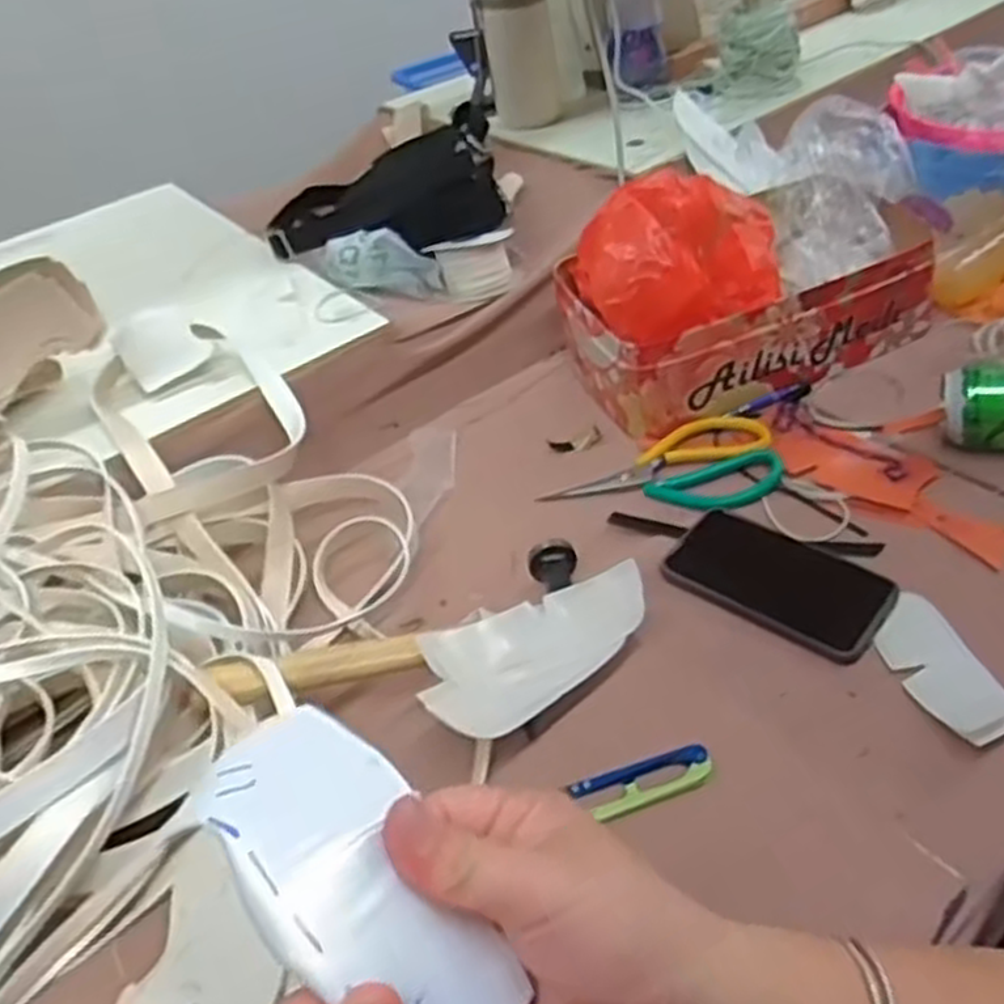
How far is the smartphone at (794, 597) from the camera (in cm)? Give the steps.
Edges: (685, 533), (880, 627)
True span across the view ≈ 15.2 cm
Apparent span = √((880 - 685)² + (627 - 533)²) = 216 px
Focal length ≈ 970 px
Distance from the camera = focal length × true span / apparent span = 970 × 15.2 / 216 = 68.3 cm
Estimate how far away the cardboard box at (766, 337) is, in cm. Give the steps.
Edges: (567, 337), (930, 322)
True span across the view ≈ 33.6 cm
Apparent span = √((930 - 567)² + (337 - 322)²) = 363 px
Distance from the camera = focal length × true span / apparent span = 970 × 33.6 / 363 = 89.8 cm
